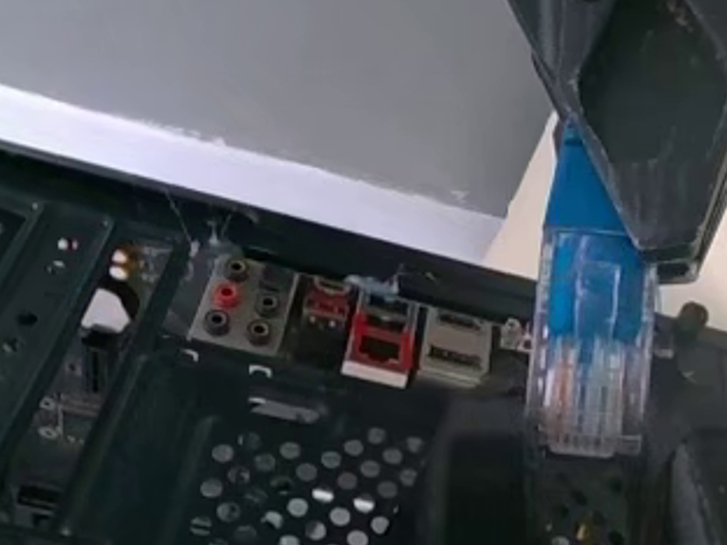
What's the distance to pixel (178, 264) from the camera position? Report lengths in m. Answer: That's 0.283 m.
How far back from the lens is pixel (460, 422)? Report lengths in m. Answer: 0.078 m, roughly.
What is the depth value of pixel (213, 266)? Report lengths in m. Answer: The camera is 0.285 m from pixel (213, 266).
